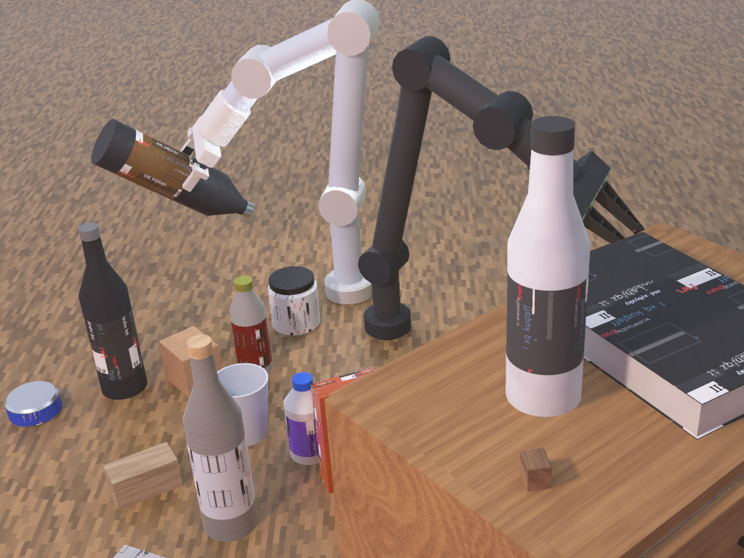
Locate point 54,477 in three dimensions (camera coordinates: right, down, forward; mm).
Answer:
(-472, 296, 1470)

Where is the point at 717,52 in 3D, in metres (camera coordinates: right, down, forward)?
(1.037, -0.679, 2.966)

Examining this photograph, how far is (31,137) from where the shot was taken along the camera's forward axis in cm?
268.7

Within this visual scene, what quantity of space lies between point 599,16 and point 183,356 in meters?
2.309

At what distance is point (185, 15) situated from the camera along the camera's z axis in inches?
144.98

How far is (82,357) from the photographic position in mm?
1745

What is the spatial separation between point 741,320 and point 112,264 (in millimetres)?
1483

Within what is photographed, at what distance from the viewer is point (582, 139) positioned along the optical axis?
2.458m

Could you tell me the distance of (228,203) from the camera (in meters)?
1.845

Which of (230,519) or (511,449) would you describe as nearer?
(511,449)

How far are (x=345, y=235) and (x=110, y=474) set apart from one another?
0.619 m

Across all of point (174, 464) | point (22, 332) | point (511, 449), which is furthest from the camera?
point (22, 332)

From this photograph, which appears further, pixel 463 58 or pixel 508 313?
pixel 463 58

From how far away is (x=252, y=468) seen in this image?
146.2 cm

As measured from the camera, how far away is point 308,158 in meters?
2.451

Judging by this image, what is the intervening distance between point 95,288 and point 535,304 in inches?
38.55

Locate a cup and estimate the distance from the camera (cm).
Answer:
(250, 403), 145.8 cm

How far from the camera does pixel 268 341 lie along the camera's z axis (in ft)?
5.416
